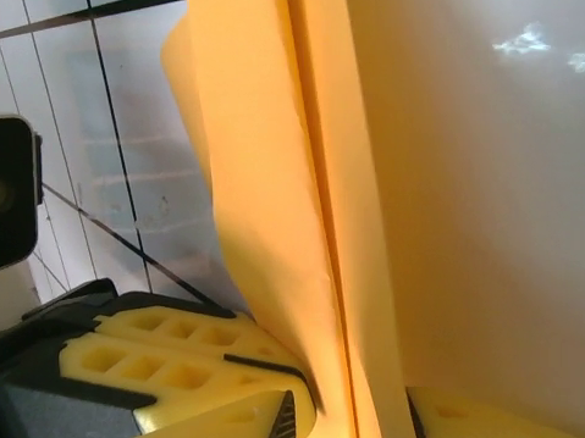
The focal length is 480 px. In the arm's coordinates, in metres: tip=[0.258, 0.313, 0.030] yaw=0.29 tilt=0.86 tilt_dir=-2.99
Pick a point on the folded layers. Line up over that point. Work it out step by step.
Folded layers: at (275, 157)
Where the gripper would land: (362, 403)
Offset right in the image ≈ -0.023 m
Offset up in the image ≈ 0.046 m
Image right, in the arm's axes = (cos(yaw), sin(yaw)) = (cos(0.29), sin(0.29)) = (0.958, 0.286)
Image up, in the arm's axes = (-sin(yaw), cos(yaw)) = (-0.286, 0.958)
Move = offset right * image right + offset up * image up = -0.023 * (0.958, 0.286) + 0.046 * (-0.286, 0.958) = (-0.035, 0.037) m
New position = tip + move = (0.258, 0.313) + (-0.035, 0.037) = (0.223, 0.350) m
Length of the move = sqrt((-0.035)^2 + 0.037^2) = 0.051 m
Lined up before the move (within 0.02 m)? 0.051 >= 0.02, so no
